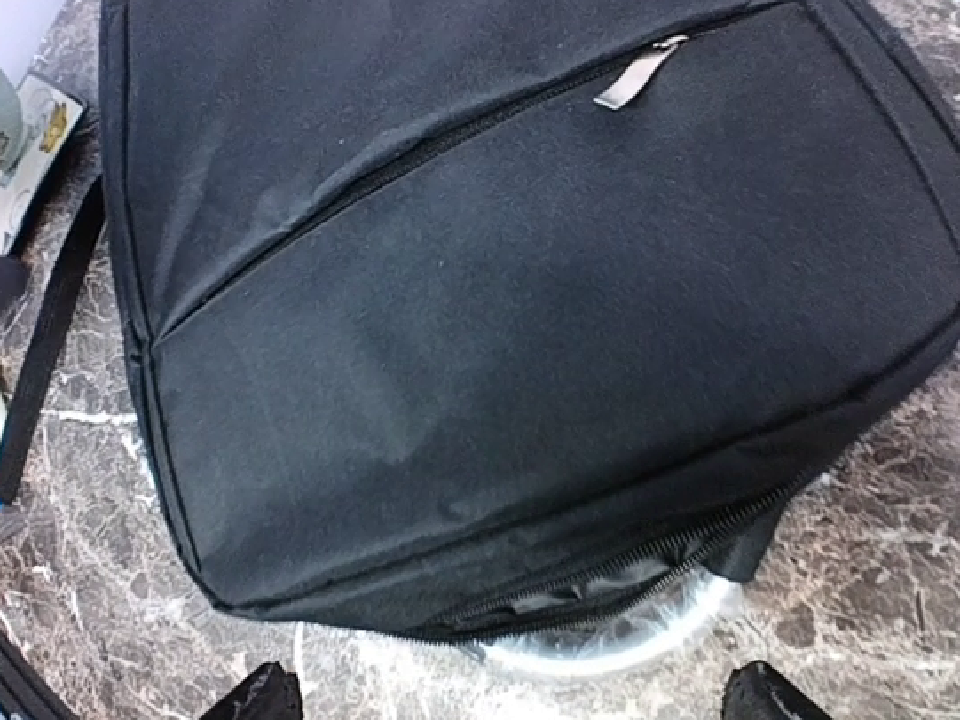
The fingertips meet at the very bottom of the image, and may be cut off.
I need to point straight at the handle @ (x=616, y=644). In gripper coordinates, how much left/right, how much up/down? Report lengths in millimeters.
To center the handle @ (x=616, y=644) on the tool axis, the gripper moves 39 millimeters to the right and 91 millimeters down.
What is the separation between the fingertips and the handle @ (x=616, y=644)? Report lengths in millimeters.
The handle @ (x=616, y=644) is located 135 millimeters from the end effector's fingertips.
